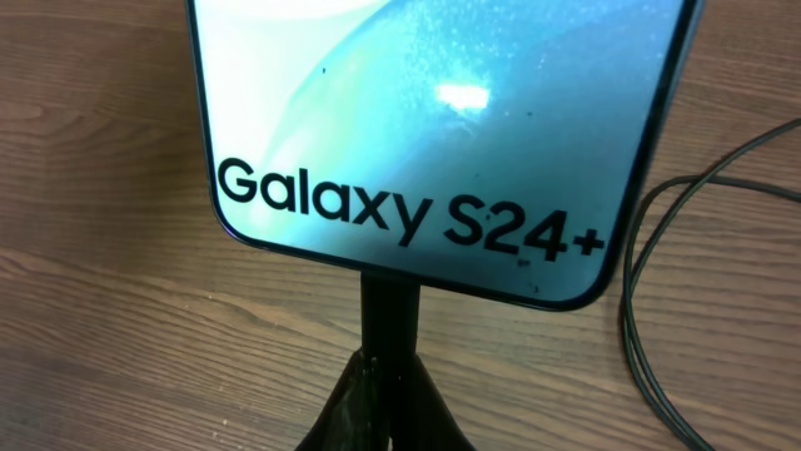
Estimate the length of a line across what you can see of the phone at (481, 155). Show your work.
Actual size ≈ 7.2 cm
Endpoints: (207, 155), (650, 155)
Size in pixels = 650 - 207 = 443 px
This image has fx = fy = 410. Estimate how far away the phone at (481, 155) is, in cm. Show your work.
Distance from the camera = focal length * actual size / size in pixels = 410 * 7.2 / 443 = 6.7 cm
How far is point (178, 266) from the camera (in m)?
0.309
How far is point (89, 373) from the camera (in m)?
0.300
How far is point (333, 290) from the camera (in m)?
0.293
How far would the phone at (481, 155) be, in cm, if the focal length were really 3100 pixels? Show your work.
Distance from the camera = focal length * actual size / size in pixels = 3100 * 7.2 / 443 = 50.4 cm
